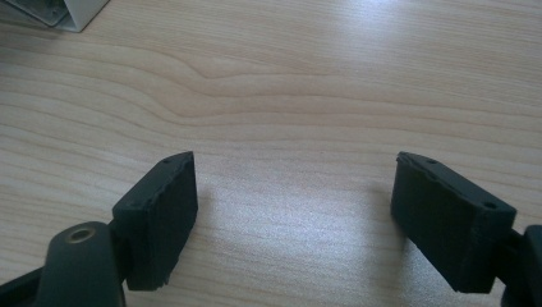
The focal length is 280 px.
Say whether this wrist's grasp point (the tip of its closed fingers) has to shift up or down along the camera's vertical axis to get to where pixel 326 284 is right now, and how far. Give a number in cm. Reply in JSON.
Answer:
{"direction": "down", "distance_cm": 3.9}

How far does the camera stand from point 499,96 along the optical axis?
0.437ft

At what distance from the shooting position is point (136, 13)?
0.542 ft

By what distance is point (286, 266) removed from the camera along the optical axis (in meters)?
0.098

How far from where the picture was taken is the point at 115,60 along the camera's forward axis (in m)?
0.146

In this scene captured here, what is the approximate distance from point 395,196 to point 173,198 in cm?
7.1

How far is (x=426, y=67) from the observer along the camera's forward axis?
0.143m

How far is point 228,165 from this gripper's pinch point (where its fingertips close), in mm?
27

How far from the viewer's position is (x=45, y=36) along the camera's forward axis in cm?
15.5

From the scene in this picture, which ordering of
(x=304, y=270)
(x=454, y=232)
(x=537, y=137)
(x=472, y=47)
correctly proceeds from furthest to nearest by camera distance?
(x=472, y=47), (x=537, y=137), (x=304, y=270), (x=454, y=232)

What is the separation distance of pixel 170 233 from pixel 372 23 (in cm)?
15.4

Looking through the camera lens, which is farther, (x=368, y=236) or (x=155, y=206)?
(x=368, y=236)

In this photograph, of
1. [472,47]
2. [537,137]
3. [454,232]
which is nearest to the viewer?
[454,232]

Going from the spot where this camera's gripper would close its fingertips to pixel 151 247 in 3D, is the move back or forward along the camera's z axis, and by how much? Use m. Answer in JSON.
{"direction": "back", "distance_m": 0.048}

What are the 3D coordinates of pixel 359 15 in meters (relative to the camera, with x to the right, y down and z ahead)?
(0.053, -0.081, 0.162)

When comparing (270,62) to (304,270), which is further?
(270,62)

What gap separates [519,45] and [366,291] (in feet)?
0.516

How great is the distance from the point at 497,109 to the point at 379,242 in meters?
0.090

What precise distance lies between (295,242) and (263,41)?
0.353ft

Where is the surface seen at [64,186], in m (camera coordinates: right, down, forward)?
(-0.084, 0.013, 0.112)

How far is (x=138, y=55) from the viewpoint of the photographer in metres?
0.147

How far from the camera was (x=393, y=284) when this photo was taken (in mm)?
95

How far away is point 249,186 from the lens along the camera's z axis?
0.368 ft

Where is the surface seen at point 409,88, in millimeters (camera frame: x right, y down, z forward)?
(68, -32, 136)

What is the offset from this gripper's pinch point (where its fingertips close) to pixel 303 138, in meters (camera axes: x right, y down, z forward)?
(0.006, -0.013, 0.010)
